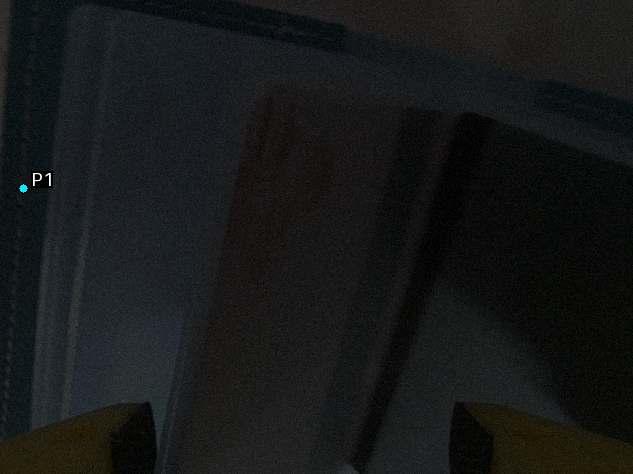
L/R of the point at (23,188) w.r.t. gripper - Left.
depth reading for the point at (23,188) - 9.5 cm.
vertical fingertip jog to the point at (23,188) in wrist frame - Up 3.4 cm.
